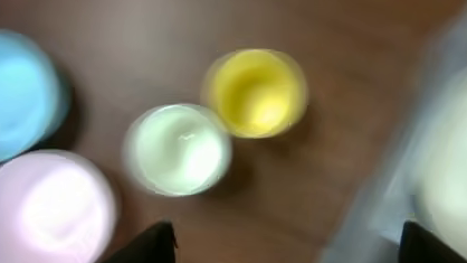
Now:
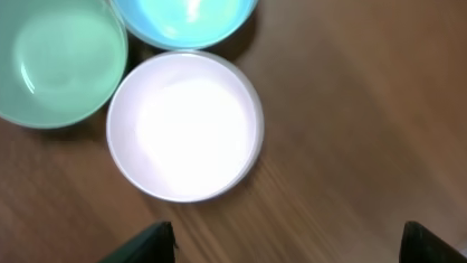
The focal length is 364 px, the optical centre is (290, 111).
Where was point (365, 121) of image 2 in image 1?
hidden
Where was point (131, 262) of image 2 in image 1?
on the gripper
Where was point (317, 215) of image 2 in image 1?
[208, 230]
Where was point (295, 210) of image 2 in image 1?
[187, 234]
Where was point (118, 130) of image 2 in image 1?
out of view
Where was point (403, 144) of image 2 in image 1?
[257, 137]
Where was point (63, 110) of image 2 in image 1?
out of view
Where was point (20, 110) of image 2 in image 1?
out of view
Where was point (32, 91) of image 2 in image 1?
out of view
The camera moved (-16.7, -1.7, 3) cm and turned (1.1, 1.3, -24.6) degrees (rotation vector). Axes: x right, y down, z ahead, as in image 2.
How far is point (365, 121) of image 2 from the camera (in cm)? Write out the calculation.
Same point in image 1: hidden, so can't triangulate
Depth ≈ 35.6 cm
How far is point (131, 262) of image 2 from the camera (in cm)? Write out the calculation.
Same point in image 1: it moves with the camera, so can't triangulate
Depth ≈ 7.2 cm
